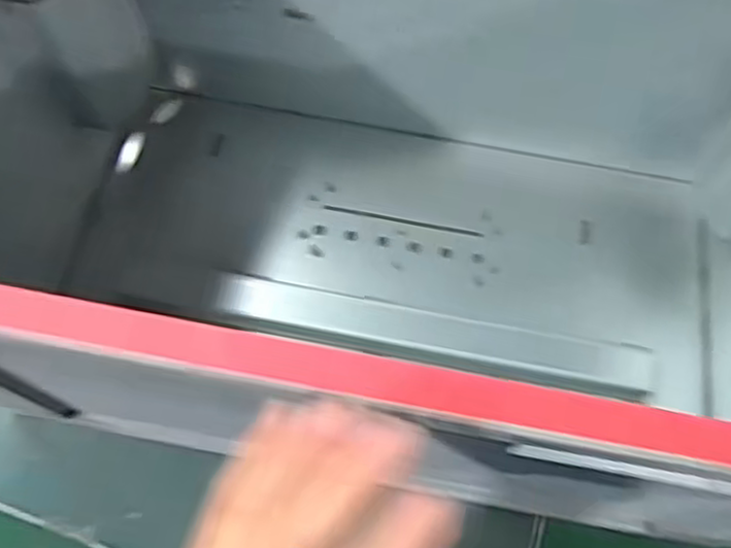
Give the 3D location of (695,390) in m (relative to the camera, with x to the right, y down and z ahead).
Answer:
(0.262, 0.090, 0.593)

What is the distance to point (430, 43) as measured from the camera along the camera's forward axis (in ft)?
1.761

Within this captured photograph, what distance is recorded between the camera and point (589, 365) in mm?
607

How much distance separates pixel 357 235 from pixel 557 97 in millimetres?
204

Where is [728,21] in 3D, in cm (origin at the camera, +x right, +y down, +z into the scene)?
(23.5, -16.4, 45.2)

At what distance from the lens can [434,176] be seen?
2.150ft

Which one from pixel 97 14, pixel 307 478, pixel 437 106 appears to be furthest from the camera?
pixel 437 106

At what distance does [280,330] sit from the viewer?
0.588 m

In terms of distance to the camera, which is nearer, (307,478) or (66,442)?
(307,478)

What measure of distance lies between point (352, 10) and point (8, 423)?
0.404 m

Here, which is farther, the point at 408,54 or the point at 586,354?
the point at 586,354

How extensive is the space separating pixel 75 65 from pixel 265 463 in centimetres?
35.0

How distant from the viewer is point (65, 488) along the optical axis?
57.8cm

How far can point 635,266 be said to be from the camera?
0.633m

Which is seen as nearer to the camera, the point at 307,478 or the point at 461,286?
the point at 307,478

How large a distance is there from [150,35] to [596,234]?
41.1 cm

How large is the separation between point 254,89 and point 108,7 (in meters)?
0.209

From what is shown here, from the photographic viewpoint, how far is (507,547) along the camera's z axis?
21.55 inches

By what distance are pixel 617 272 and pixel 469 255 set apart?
0.128 m

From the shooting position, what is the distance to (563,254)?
0.635 m

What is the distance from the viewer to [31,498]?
0.576 m

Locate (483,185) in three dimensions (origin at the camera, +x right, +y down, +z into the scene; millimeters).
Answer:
(106, -81, 653)

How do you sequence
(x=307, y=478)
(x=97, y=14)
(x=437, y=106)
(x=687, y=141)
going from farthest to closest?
(x=437, y=106), (x=687, y=141), (x=97, y=14), (x=307, y=478)
